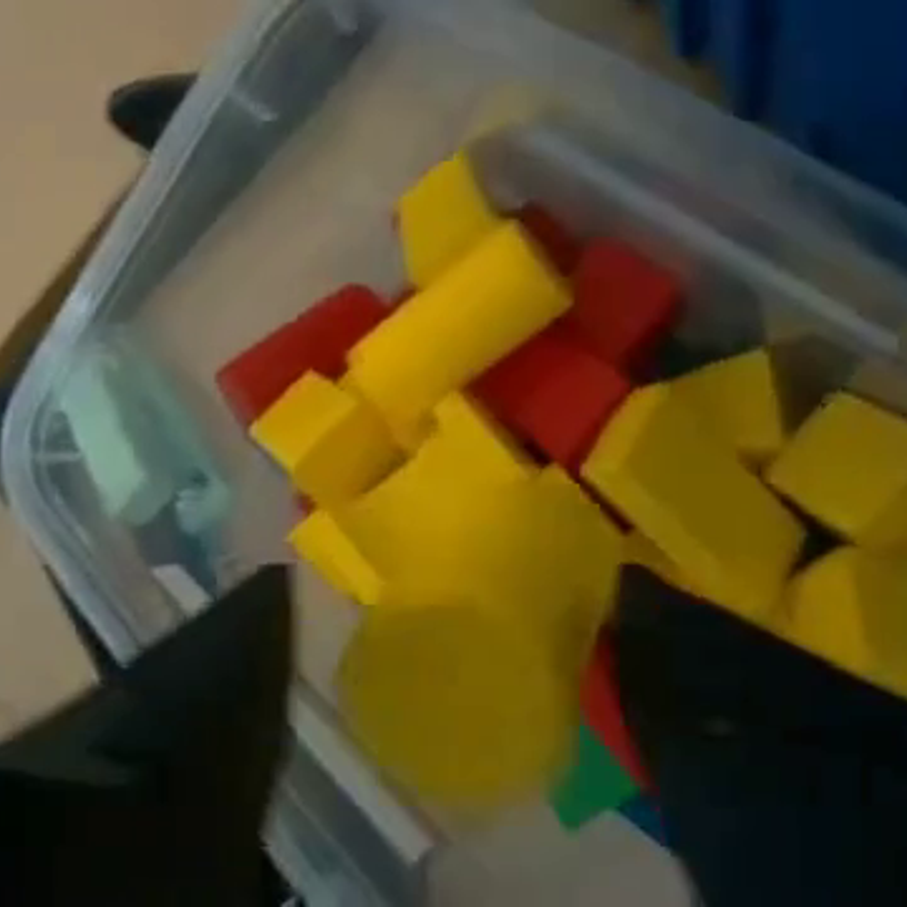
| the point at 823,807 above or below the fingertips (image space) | Below |
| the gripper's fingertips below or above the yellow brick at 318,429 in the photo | Below |
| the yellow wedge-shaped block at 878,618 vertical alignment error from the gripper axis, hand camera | Down: 0.044 metres |
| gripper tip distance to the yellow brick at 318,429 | 0.140 metres |
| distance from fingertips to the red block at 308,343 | 0.183 metres |
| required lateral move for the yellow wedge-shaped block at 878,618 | Right |
